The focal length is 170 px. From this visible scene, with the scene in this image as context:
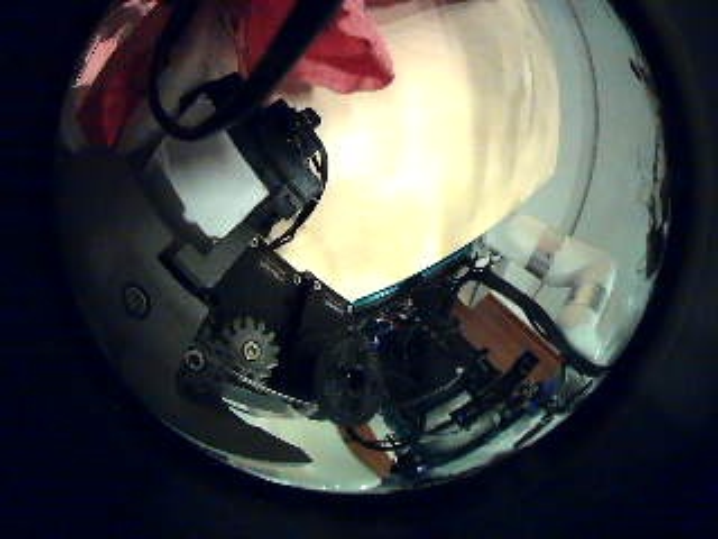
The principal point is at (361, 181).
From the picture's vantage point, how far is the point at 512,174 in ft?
0.71

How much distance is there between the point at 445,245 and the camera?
20.1 cm

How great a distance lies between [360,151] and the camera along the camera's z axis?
0.12 meters

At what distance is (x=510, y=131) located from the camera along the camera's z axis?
185 millimetres

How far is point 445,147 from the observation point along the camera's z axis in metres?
0.15

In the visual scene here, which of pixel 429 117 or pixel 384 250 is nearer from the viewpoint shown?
pixel 429 117

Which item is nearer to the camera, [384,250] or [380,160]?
[380,160]

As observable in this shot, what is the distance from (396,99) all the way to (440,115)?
0.05m

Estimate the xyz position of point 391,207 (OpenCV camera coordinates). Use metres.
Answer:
(0.027, 0.023, 0.151)

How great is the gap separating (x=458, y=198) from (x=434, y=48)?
0.521ft

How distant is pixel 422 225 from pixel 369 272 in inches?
3.02

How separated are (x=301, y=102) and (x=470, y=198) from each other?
0.683 feet

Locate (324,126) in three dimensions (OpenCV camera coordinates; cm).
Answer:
(-2.5, -3.7, 11.1)

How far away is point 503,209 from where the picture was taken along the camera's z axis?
0.786ft

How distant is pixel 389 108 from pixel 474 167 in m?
0.13

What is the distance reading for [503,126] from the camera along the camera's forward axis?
0.18 m

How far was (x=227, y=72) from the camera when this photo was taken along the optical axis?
0.08m

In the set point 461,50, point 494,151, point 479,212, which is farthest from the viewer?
point 479,212

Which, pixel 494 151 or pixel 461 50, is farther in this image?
pixel 494 151

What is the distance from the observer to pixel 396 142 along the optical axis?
0.13 meters

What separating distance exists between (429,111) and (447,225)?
134mm

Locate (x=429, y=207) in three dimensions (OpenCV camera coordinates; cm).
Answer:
(7.0, 2.7, 16.8)

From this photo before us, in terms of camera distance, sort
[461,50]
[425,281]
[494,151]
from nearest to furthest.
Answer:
[461,50]
[494,151]
[425,281]
